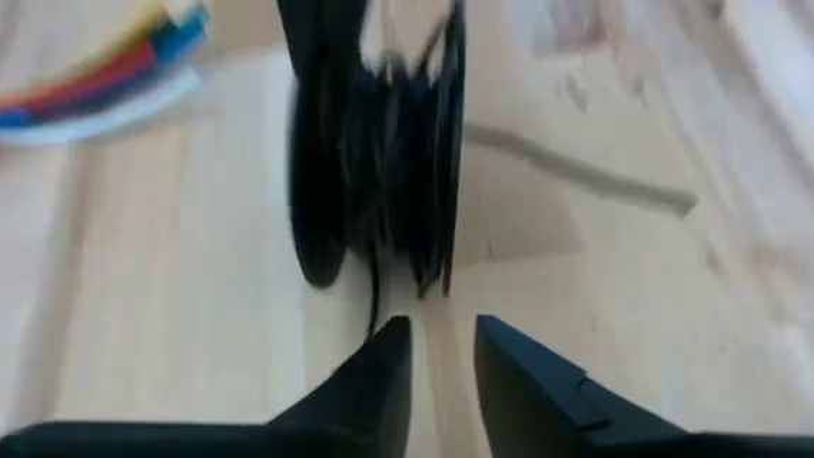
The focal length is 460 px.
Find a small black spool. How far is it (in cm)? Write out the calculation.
Location: (378, 116)
Edge pixels: (289, 166), (458, 166)
Apparent size = 458 - 289 = 169 px
True size ≈ 4.1 cm
Distance = focal length × true size / apparent size = 460 × 4.1 / 169 = 11.2 cm
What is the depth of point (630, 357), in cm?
12.8
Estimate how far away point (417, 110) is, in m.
0.11
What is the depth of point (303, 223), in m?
0.12
